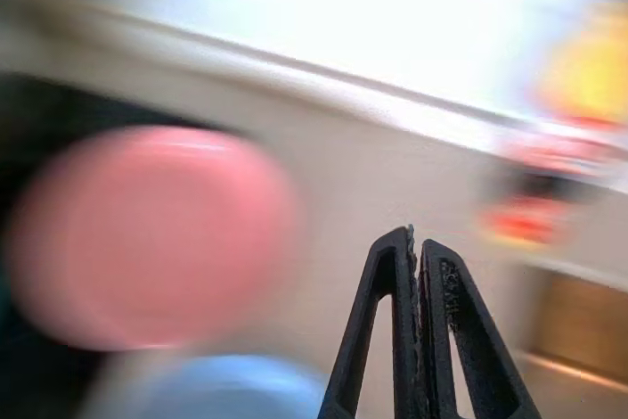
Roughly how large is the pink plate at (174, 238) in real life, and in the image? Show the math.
True span ≈ 24.5 cm
Edge pixels: (10, 238), (290, 238)
Span in the image = 290 - 10 = 280 px
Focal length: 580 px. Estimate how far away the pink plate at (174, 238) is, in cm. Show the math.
Distance from the camera = focal length · true span / span in the image = 580 · 24.5 / 280 = 50.8 cm
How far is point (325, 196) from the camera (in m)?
0.525
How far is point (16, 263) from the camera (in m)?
0.496
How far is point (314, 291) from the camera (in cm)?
49.2
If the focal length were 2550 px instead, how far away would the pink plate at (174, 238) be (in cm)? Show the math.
Distance from the camera = focal length · true span / span in the image = 2550 · 24.5 / 280 = 223.1 cm
